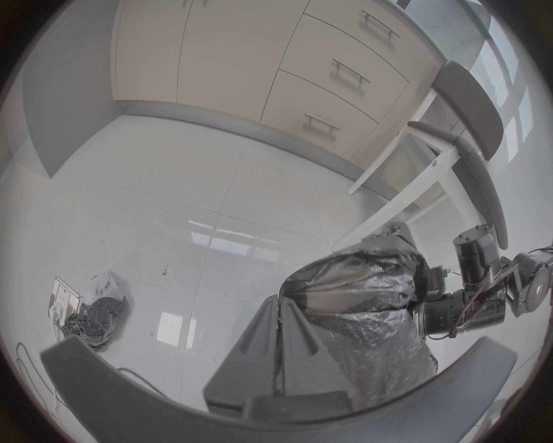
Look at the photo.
* **point (236, 105) camera distance (centimeters):** 48
* **more distant of point (205, 211) / point (270, 176):** point (270, 176)
* **depth to point (226, 342) (centimeters):** 24
* **point (303, 140) minus point (260, 262) depth (centimeters):** 26
* **camera-to-point (316, 142) distance (centimeters):** 59
* **estimated 3D distance, point (303, 140) to point (226, 342) (centimeters):** 75
* **estimated 3D distance, point (260, 262) to point (205, 211) (centimeters):** 20
